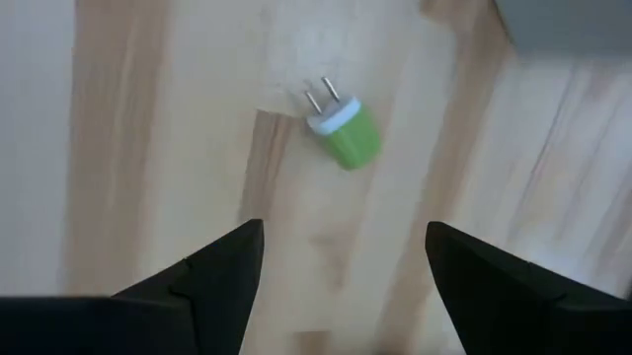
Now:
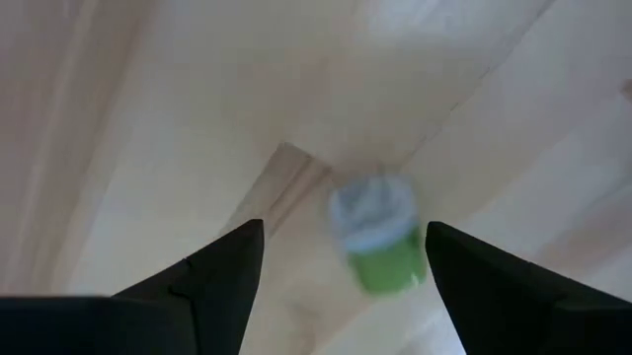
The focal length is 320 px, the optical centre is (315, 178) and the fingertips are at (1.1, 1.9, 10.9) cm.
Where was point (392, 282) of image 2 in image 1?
[372, 143]
